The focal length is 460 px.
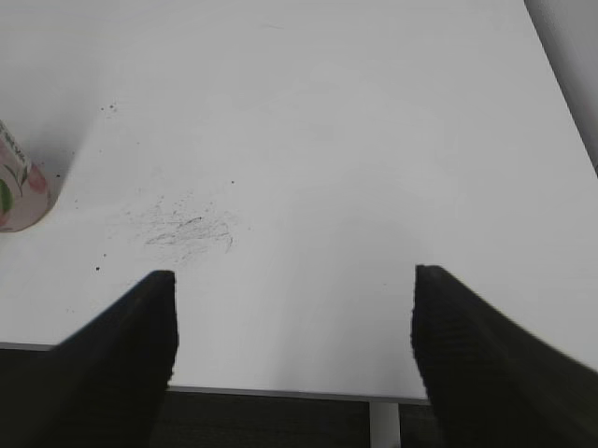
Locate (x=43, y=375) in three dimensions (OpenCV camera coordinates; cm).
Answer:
(-4.1, 2.7, 7.3)

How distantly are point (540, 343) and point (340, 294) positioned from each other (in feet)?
0.920

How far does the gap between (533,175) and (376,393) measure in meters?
0.252

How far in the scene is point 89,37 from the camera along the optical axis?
0.555 meters

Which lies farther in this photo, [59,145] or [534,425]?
[59,145]

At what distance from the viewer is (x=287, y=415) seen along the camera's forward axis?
1122 mm

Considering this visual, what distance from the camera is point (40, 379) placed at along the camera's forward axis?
0.236 ft

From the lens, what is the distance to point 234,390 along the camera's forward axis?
321mm

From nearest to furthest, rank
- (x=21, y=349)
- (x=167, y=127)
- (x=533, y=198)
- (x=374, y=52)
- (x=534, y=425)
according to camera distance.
(x=534, y=425), (x=21, y=349), (x=533, y=198), (x=167, y=127), (x=374, y=52)

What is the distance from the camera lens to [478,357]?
0.273 feet

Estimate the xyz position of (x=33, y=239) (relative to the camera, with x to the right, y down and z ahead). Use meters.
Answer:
(-0.227, 0.028, 0.391)

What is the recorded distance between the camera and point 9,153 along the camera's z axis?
0.346 metres

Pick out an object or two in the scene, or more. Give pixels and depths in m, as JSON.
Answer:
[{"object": "white desk", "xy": [308, 122], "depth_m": 0.469}]

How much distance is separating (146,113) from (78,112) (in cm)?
7.1

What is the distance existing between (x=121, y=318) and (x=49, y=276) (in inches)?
12.85

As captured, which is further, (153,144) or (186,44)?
(186,44)

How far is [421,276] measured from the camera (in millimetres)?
112

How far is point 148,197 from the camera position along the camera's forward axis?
416mm
